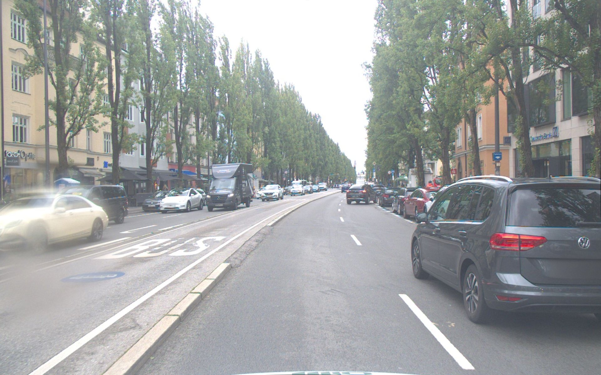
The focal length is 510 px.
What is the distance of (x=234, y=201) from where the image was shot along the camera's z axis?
34418 millimetres

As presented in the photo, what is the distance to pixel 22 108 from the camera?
38.8 m

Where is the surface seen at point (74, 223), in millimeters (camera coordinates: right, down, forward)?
(-6752, 1102, 14742)

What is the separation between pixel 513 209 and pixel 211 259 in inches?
250

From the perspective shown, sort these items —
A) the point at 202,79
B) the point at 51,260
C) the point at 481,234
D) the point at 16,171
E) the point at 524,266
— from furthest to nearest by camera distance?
the point at 202,79
the point at 16,171
the point at 51,260
the point at 481,234
the point at 524,266

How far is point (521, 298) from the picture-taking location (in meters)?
4.84

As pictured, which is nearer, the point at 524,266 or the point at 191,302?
the point at 524,266

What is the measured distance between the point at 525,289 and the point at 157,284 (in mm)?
5108

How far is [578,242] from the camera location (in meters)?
4.77

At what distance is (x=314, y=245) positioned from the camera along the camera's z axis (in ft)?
43.2

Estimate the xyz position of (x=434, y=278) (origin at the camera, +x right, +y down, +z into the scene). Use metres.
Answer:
(2.06, 1.43, 8.08)

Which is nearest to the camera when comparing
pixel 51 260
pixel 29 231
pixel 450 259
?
pixel 450 259

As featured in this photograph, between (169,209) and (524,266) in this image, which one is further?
(169,209)

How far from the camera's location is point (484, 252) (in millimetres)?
5492

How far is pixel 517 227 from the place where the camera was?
5.02 m

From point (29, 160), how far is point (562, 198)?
42.2 meters

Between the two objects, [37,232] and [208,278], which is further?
[37,232]

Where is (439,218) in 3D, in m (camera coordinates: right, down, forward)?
(2.04, 0.50, 7.69)

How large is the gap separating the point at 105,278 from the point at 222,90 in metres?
64.2

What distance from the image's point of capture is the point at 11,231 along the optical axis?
12.9m

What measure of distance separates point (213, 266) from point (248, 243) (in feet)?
12.4

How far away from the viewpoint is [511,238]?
5105 millimetres

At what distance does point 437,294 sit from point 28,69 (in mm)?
35091
